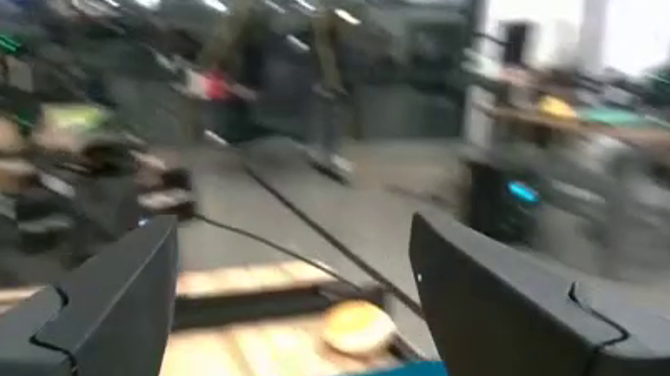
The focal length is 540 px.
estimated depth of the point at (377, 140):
4.8 meters
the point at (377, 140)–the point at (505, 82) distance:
1.3 meters
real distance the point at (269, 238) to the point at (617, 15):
3.0 meters
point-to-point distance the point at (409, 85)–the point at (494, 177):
1.5 meters
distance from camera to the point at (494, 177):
3.6 meters
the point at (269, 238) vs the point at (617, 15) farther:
The point at (617, 15)
